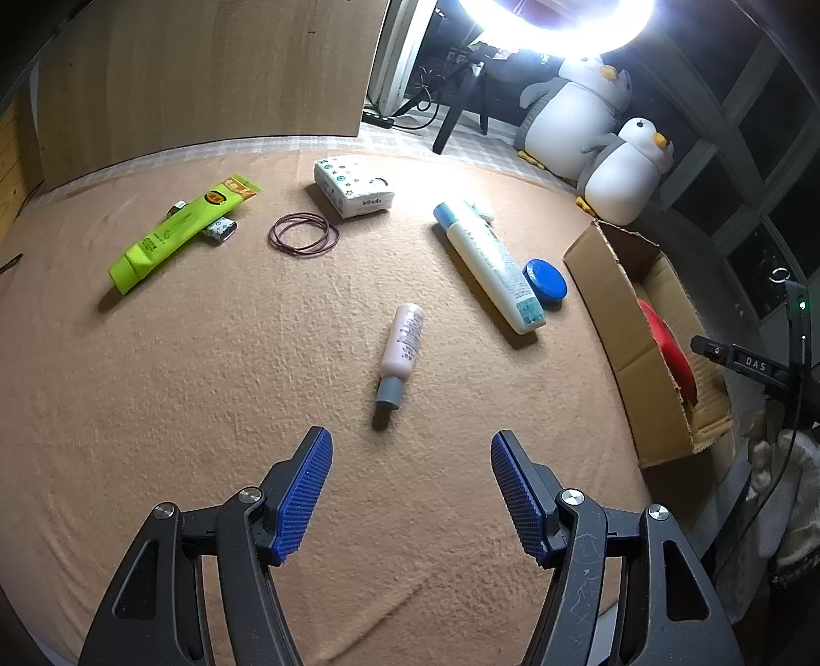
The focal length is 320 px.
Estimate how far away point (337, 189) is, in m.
0.251
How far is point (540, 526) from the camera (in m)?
0.064
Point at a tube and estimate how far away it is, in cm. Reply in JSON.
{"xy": [485, 255], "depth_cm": 25.5}
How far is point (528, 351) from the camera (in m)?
0.252
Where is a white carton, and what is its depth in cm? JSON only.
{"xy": [348, 181], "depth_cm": 25.5}
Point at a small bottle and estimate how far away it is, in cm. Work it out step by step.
Pixel: (403, 343)
Edges: (384, 351), (414, 360)
Size in the image = √((414 - 384)² + (360 - 351)²) = 31 px
Real size ≈ 2.0 cm
Depth = focal length · real size / size in the image = 320 · 2.0 / 31 = 20.6 cm
